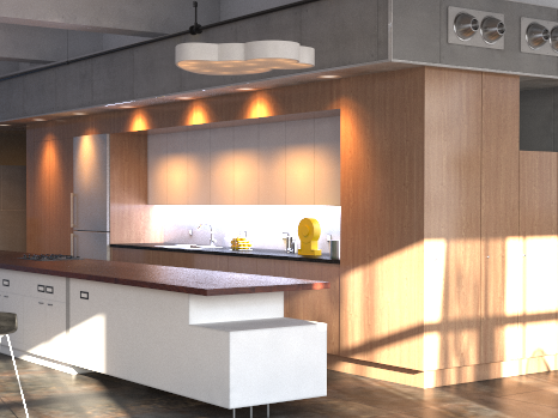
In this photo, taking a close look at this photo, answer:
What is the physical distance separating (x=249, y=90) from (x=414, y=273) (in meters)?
2.90

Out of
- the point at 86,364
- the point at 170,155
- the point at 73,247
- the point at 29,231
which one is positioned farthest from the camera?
the point at 29,231

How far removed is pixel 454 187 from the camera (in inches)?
360

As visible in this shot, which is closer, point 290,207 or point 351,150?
point 351,150

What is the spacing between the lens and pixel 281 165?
1139 centimetres

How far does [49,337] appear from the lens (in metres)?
9.88

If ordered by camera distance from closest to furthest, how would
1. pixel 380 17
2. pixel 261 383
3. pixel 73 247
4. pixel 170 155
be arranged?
1. pixel 261 383
2. pixel 380 17
3. pixel 170 155
4. pixel 73 247

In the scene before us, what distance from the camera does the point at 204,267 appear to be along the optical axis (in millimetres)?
11617

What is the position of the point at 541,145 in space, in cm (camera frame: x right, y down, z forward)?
(263, -63, 1074)

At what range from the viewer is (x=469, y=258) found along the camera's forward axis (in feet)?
30.4

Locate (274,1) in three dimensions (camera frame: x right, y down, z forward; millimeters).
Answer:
(-51, -2237, 11495)

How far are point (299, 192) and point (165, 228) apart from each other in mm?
3140

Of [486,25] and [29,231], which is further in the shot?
[29,231]

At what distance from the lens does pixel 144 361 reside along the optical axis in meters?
8.48

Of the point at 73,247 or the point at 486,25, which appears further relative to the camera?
the point at 73,247

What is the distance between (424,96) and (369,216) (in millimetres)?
1215

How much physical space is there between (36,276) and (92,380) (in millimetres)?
1362

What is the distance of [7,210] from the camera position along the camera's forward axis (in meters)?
16.4

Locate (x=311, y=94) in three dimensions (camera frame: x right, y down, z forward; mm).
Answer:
(309, -1093, 10124)

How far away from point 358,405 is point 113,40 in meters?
7.80

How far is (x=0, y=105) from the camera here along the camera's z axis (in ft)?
48.8

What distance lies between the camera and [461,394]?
28.7 ft

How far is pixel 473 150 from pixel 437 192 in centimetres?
57
